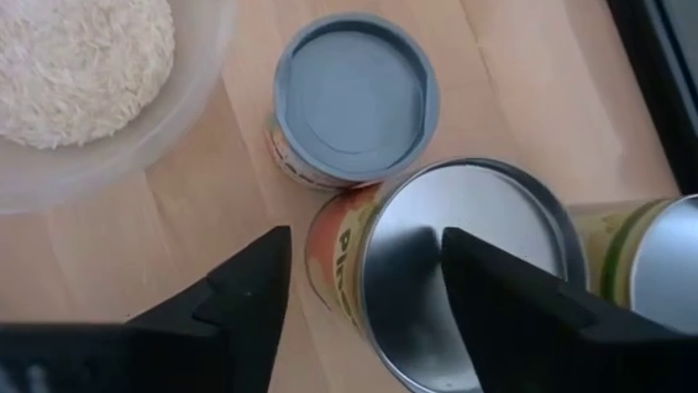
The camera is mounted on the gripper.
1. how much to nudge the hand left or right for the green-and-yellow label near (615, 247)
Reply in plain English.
It comes to 8.1 cm to the right.
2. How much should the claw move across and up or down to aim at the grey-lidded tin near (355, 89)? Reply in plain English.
Move 0.1 cm to the left and 3.5 cm up.
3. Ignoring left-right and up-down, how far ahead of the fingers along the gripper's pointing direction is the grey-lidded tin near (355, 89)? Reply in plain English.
About 5.6 cm.
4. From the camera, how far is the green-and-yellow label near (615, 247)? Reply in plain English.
Approximately 12.7 cm.
